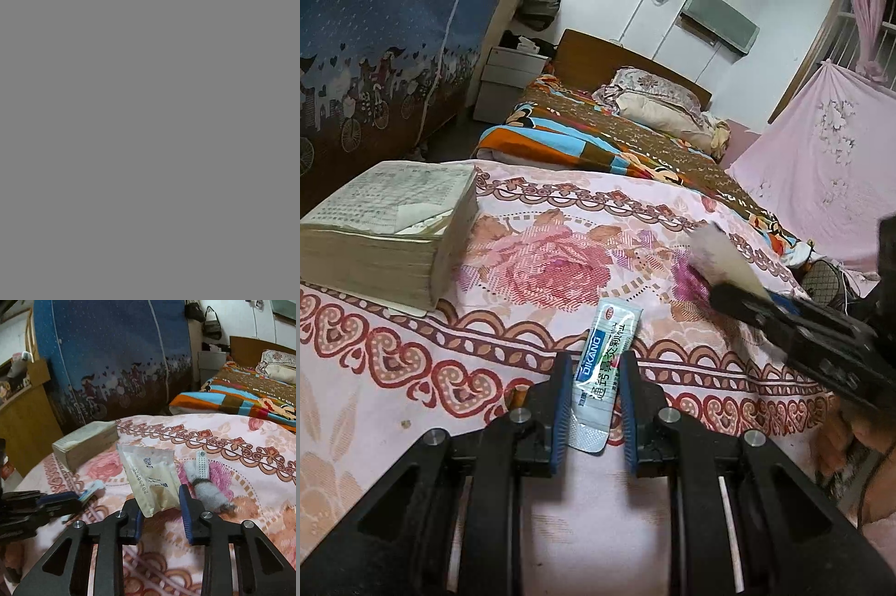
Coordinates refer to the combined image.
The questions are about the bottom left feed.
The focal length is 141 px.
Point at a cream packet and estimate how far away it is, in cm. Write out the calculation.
Position in the image: (151, 472)
Opposite edges: (144, 447), (165, 509)
Size in the image = √((165 - 144)² + (509 - 447)²) = 65 px
Actual size ≈ 5.3 cm
Distance = focal length · actual size / size in the image = 141 · 5.3 / 65 = 11.5 cm
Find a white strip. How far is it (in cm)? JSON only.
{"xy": [202, 466], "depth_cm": 12.8}
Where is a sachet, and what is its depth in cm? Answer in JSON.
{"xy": [92, 488], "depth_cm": 14.9}
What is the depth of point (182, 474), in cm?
15.2
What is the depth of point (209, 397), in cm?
48.2
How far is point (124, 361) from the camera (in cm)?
70.3
